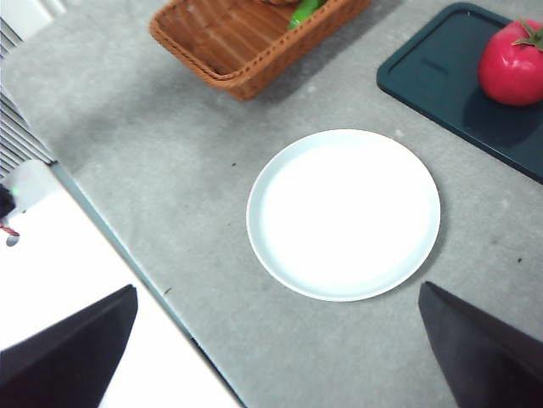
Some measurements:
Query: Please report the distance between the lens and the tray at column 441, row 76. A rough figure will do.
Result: 44 cm
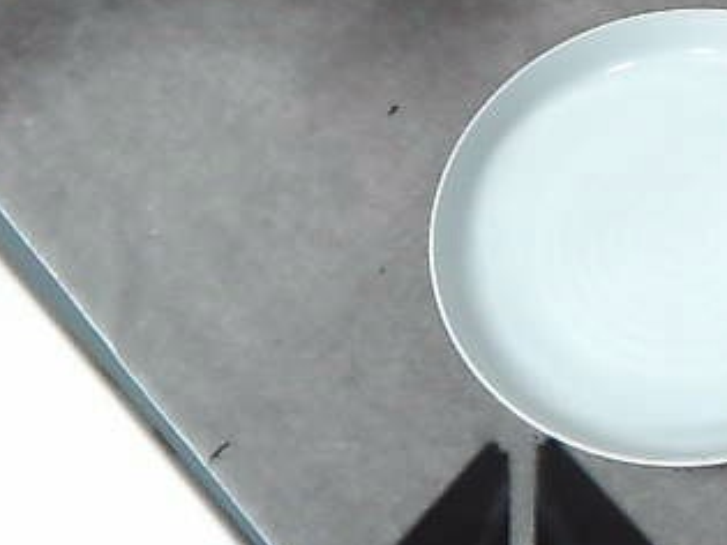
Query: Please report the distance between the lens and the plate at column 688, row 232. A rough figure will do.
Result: 38 cm
